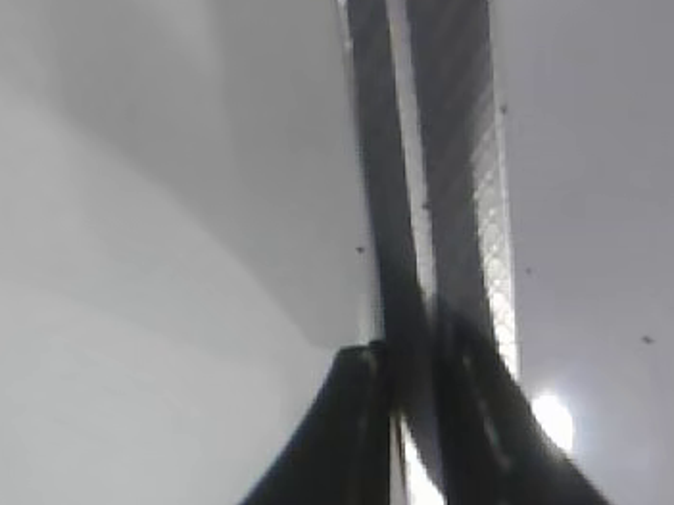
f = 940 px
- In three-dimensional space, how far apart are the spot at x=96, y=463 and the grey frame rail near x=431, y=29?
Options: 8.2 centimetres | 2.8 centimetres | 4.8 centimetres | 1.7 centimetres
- 8.2 centimetres
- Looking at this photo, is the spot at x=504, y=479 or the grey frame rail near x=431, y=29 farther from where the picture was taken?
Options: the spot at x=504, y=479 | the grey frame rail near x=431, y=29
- the grey frame rail near x=431, y=29
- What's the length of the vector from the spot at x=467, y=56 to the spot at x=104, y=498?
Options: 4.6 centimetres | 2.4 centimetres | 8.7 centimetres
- 8.7 centimetres
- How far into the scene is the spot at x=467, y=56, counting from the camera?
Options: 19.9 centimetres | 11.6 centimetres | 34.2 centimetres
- 11.6 centimetres
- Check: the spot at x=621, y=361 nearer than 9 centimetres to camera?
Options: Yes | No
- No
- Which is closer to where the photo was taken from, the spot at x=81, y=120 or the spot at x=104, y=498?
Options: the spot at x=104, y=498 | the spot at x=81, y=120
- the spot at x=81, y=120
